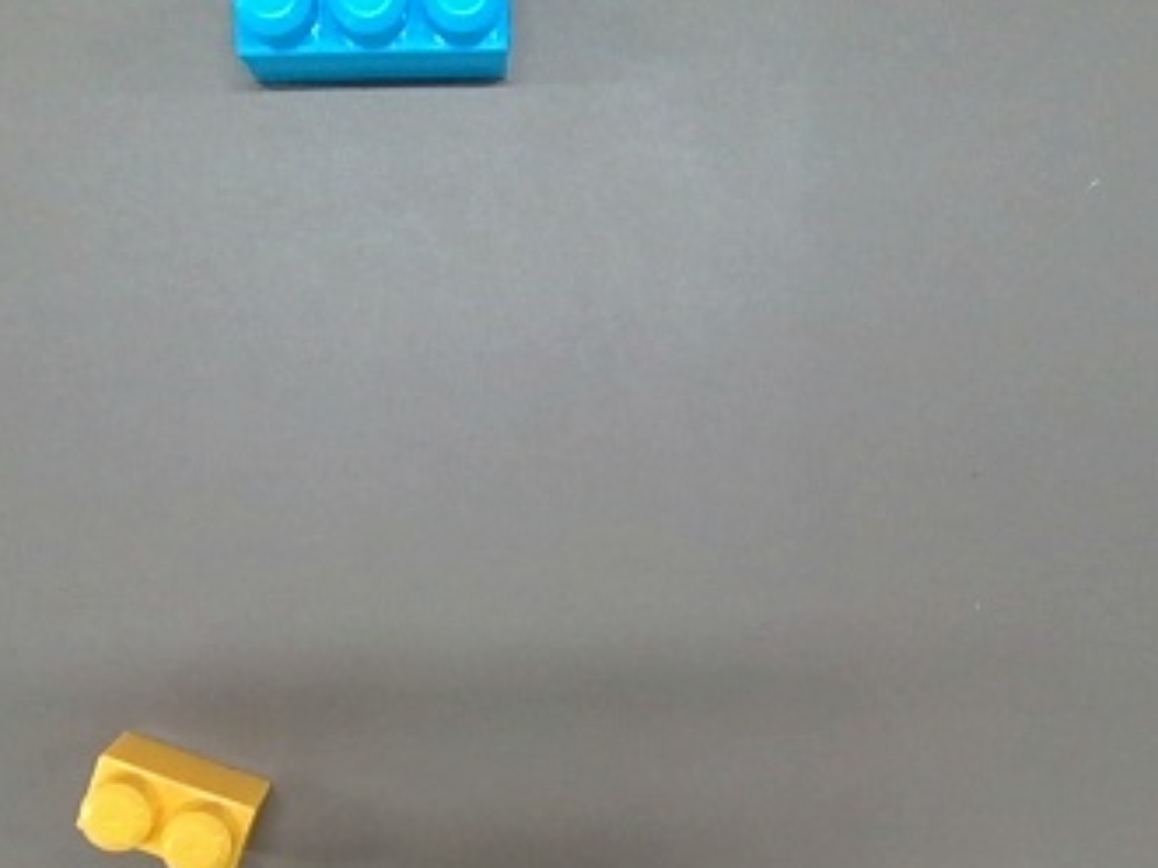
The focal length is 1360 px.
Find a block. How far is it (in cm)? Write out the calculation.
Position in the image: (369, 15)
Edges: (236, 15), (509, 15)
Size in the image = 509 - 236 = 273 px
Physical size ≈ 9.2 cm
Distance from the camera = focal length × physical size / size in the image = 1360 × 9.2 / 273 = 45.8 cm
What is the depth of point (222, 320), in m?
0.515
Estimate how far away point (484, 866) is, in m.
0.554
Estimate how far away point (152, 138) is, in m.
0.503
